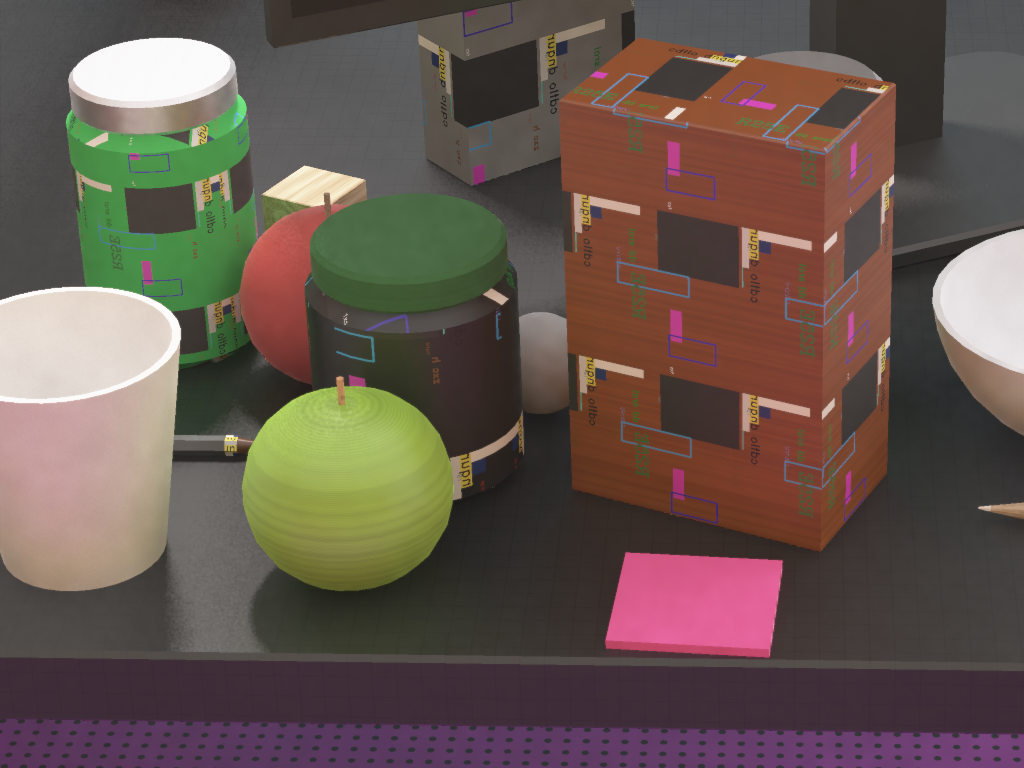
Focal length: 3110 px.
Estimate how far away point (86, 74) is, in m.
1.230
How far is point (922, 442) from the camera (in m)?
1.192
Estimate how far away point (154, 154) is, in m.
1.211
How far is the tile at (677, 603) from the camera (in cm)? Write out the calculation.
Physical size ≈ 5.7 cm
Opposite edges: (615, 600), (776, 609)
Apparent size = sqrt((776 - 615)^2 + (609 - 600)^2) = 161 px
Depth = focal length * physical size / apparent size = 3110 * 5.7 / 161 = 110.1 cm
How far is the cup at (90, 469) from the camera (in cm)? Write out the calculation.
Physical size ≈ 11.2 cm
Opposite edges: (90, 287), (90, 589)
Apparent size = 589 - 287 = 302 px
Depth = focal length * physical size / apparent size = 3110 * 11.2 / 302 = 115.3 cm
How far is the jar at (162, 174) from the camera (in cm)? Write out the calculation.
Physical size ≈ 13.3 cm
Opposite edges: (147, 39), (184, 368)
Apparent size = sqrt((184 - 147)^2 + (368 - 39)^2) = 331 px
Depth = focal length * physical size / apparent size = 3110 * 13.3 / 331 = 125.0 cm
